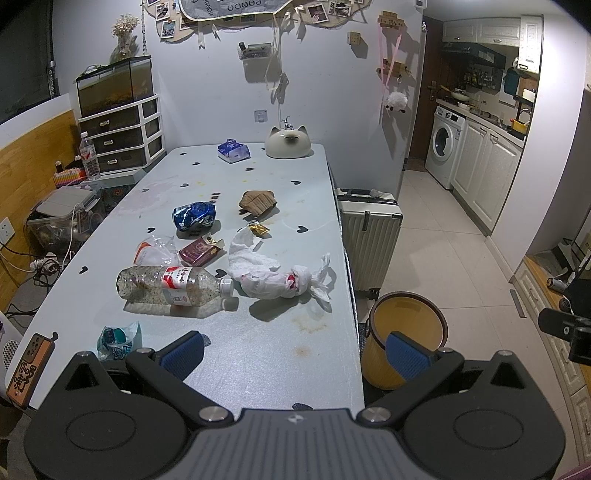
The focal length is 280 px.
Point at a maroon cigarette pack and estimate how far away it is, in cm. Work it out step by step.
Position in the image: (201, 250)
Edges: (183, 263), (216, 242)
Size in the image = sqrt((216 - 183)^2 + (263 - 242)^2) = 39 px
Physical size ≈ 8.3 cm
Distance from the camera = focal length * physical size / size in the image = 280 * 8.3 / 39 = 59.6 cm
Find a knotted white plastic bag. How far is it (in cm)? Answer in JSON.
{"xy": [275, 283], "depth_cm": 45.4}
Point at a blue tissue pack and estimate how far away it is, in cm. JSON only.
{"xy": [233, 151], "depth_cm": 94.3}
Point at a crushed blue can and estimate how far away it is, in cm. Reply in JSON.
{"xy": [194, 215], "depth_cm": 60.8}
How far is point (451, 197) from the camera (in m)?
2.44
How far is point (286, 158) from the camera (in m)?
0.99
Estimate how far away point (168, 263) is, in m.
0.52
